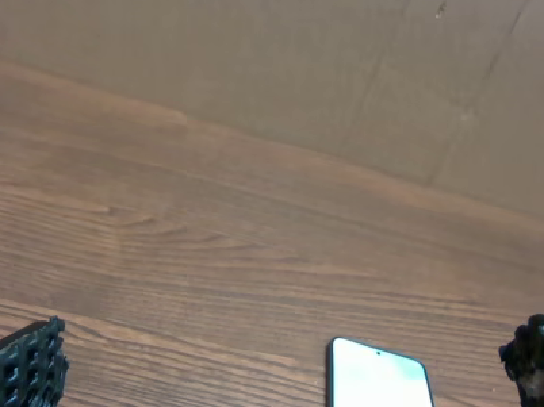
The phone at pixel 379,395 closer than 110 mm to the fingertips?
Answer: no
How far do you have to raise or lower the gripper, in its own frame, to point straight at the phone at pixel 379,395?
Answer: 184 mm down
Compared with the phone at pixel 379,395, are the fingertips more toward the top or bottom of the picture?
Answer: top
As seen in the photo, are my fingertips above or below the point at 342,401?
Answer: above
